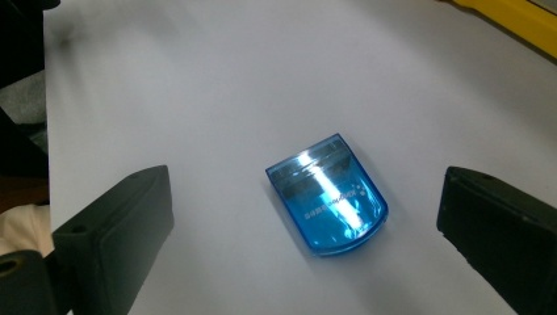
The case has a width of 4.9 cm.
